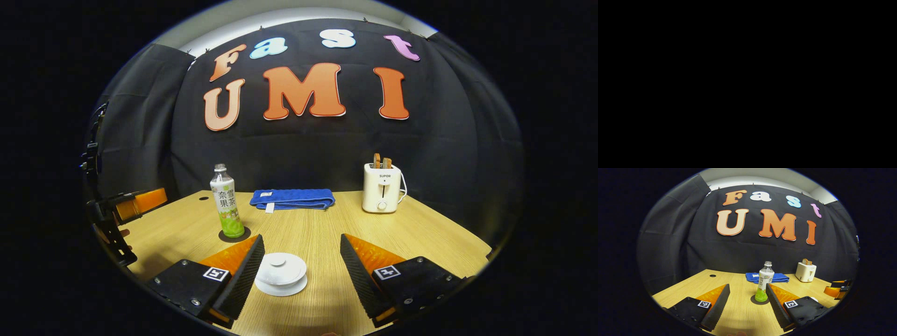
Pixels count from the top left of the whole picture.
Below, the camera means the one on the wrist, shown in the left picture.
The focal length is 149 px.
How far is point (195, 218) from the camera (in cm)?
42.4
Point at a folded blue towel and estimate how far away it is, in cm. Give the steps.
Pixel: (291, 197)
Opposite edges: (249, 202), (335, 200)
Size in pixels = √((335 - 249)² + (202 - 200)²) = 86 px
Actual size ≈ 34.8 cm
Distance from the camera = focal length × actual size / size in pixels = 149 × 34.8 / 86 = 60.3 cm
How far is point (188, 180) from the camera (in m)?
0.716
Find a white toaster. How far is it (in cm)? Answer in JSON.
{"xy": [381, 188], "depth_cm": 42.5}
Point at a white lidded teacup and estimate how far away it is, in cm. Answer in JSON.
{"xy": [281, 272], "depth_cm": 17.0}
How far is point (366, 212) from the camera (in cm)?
46.6
